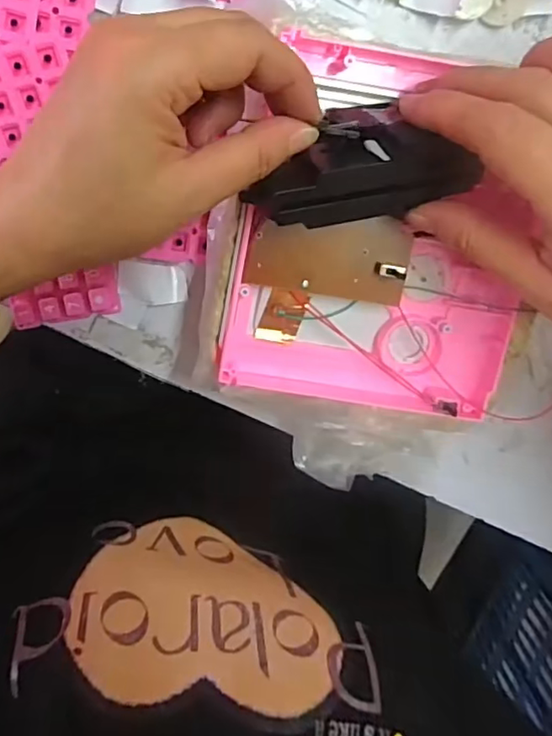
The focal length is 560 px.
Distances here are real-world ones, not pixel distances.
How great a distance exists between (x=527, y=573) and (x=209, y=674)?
890mm

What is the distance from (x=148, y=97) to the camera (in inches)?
6.20

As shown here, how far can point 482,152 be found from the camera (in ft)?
0.634

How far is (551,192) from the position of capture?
18.7cm

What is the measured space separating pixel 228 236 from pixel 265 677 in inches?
6.66

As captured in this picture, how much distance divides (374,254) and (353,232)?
0.014m

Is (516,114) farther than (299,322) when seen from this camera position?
No

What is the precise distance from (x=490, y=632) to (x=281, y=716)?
3.117ft

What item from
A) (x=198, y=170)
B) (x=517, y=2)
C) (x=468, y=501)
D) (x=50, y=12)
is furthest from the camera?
(x=468, y=501)

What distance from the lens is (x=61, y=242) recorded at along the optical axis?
7.11 inches

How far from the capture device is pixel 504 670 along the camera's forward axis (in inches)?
39.78

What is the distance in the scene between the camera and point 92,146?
0.164 metres

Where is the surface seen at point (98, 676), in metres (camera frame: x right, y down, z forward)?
(-0.061, 0.099, 0.208)

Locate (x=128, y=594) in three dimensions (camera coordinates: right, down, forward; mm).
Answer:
(-58, 82, 231)

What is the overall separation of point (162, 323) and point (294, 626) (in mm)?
152

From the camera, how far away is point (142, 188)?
17.6 centimetres

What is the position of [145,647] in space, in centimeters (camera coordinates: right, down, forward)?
(-4.8, 9.5, 22.1)

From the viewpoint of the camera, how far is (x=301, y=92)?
0.188m

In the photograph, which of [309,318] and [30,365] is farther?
[30,365]

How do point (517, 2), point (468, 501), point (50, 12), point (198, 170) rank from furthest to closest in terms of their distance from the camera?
point (468, 501)
point (517, 2)
point (50, 12)
point (198, 170)

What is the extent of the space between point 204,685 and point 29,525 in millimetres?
201

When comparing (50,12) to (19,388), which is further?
(19,388)

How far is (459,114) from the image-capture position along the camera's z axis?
0.635 ft
